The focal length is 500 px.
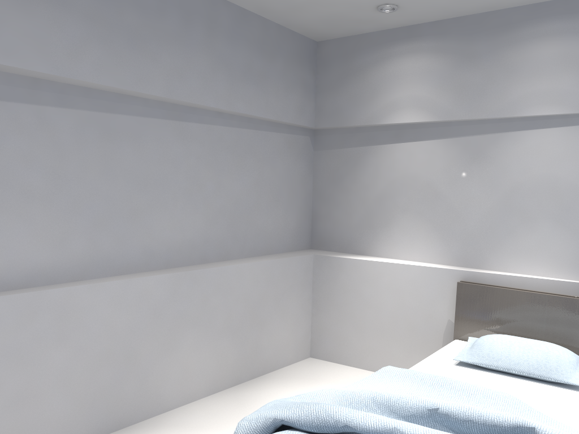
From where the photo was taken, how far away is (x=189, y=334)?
131 inches

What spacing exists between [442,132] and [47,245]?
9.35 feet

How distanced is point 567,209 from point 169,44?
2.80 metres

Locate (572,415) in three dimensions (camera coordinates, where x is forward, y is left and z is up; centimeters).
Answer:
(238, -134, -94)

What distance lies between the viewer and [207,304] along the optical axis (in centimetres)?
344

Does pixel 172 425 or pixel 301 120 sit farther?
pixel 301 120

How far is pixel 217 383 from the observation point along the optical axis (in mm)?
3551

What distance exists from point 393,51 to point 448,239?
1.55 m

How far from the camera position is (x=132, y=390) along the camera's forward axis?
3.03 meters

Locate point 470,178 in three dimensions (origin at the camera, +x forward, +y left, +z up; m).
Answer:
(3.73, -1.35, 0.28)

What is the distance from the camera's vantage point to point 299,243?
4.51 meters

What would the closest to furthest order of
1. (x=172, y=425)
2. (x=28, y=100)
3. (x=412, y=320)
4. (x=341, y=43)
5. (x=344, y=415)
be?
1. (x=344, y=415)
2. (x=28, y=100)
3. (x=172, y=425)
4. (x=412, y=320)
5. (x=341, y=43)

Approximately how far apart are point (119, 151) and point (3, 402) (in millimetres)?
1469

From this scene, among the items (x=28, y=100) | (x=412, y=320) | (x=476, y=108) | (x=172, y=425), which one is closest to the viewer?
(x=28, y=100)

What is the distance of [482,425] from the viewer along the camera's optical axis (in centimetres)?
199

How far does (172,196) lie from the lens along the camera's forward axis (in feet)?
11.0

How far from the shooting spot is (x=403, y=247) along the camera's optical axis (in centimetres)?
408

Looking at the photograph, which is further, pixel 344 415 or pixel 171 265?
pixel 171 265

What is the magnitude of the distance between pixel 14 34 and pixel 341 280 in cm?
285

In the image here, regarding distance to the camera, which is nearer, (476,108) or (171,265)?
(171,265)

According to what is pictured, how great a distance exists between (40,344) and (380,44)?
3.23 meters

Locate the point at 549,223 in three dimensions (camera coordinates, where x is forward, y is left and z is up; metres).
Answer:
(3.41, -1.77, -0.04)

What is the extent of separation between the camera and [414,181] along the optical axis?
4.00 m
